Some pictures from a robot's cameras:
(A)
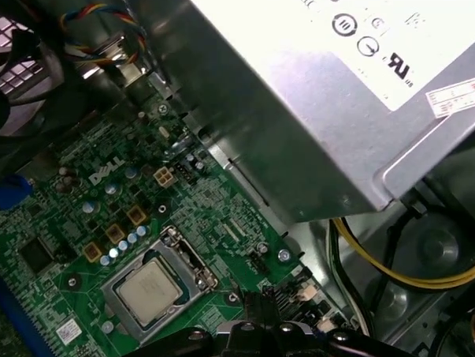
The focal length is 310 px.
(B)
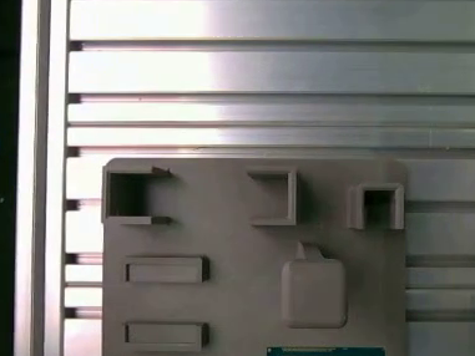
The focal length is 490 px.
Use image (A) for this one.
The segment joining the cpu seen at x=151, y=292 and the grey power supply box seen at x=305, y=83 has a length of 17.1 cm.
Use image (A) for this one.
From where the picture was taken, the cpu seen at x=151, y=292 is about 19.9 cm away.
